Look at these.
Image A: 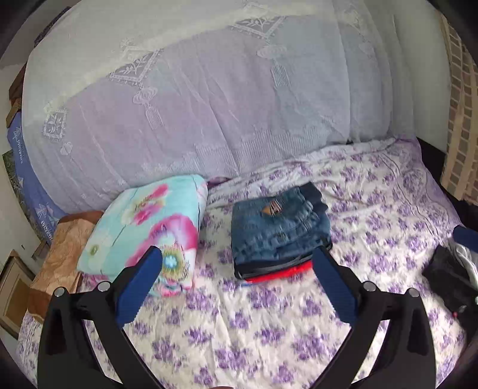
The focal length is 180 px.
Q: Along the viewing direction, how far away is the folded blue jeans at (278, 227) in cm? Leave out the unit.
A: 38.5
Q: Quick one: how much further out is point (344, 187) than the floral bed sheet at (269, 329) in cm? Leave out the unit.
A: 24.1
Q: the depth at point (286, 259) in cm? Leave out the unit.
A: 38.5
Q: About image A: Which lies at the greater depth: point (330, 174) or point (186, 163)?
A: point (186, 163)
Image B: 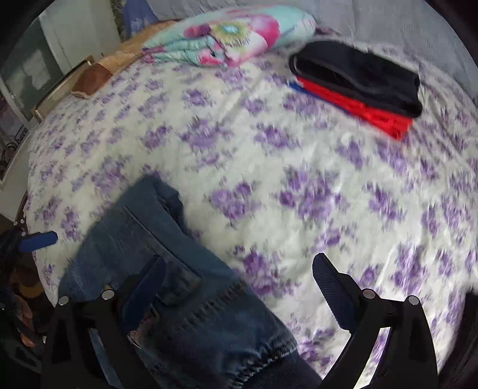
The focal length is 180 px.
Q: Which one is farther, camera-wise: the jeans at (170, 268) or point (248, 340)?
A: jeans at (170, 268)
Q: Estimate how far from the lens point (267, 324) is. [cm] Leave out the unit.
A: 9.2
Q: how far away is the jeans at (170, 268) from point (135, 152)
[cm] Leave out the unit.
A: 19.6
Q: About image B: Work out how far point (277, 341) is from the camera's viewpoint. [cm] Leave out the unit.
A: 8.3
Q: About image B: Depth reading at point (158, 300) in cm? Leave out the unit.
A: 9.8
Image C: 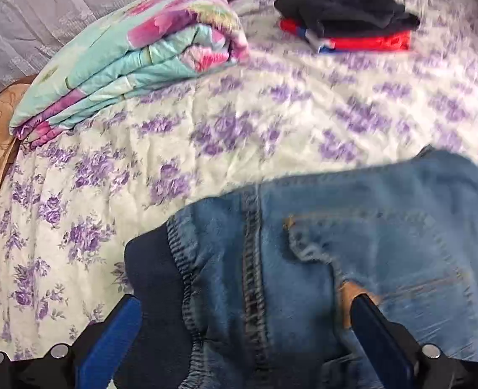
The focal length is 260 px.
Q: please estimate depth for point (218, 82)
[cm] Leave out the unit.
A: 32.8
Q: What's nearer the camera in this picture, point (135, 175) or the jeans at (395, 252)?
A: jeans at (395, 252)
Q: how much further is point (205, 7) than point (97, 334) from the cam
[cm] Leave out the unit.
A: 24.5
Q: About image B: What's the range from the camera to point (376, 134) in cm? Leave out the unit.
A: 21.7
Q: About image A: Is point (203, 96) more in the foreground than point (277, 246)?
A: no
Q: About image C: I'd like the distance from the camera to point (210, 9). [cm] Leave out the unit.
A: 31.2
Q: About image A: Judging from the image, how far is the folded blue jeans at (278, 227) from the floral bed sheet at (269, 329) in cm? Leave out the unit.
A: 22.9
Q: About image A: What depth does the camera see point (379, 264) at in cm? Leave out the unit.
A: 35.3
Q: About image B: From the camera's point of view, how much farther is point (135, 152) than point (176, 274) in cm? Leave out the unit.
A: 11.8
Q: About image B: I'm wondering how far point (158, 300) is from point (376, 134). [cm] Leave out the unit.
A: 33.9
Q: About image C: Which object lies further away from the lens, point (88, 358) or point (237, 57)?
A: point (237, 57)
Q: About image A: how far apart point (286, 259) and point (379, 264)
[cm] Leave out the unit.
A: 27.2
